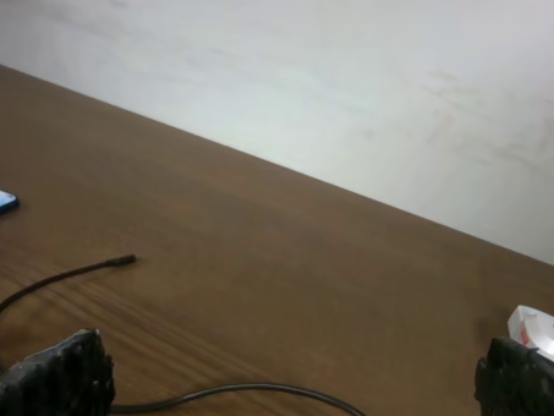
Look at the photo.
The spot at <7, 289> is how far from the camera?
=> 323 mm
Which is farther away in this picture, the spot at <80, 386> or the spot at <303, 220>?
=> the spot at <303, 220>
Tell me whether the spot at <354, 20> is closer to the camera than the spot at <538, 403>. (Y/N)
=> N
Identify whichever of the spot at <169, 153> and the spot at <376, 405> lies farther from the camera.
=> the spot at <169, 153>
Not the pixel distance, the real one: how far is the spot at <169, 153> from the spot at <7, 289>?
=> 332 mm
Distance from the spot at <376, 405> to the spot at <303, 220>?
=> 265 mm
